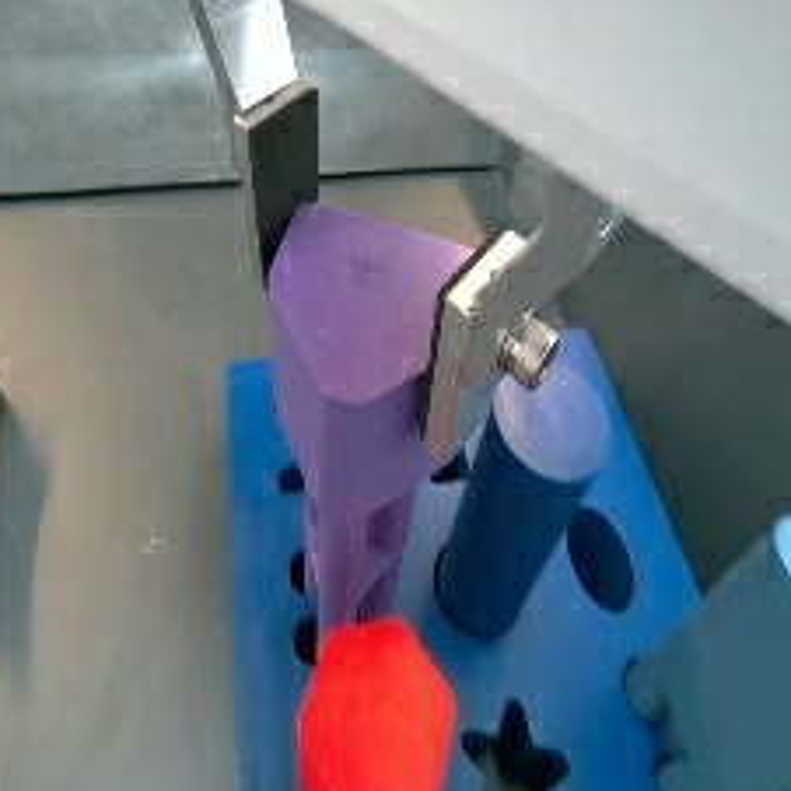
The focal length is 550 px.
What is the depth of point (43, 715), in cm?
27.7
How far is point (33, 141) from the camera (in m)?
0.455
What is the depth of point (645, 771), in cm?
23.0
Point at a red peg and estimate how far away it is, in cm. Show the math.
Location: (369, 733)
Edge pixels: (299, 750), (449, 750)
Span in the image = 449 - 299 = 150 px
True span ≈ 3.8 cm
Distance from the camera = focal length × true span / span in the image = 550 × 3.8 / 150 = 13.9 cm
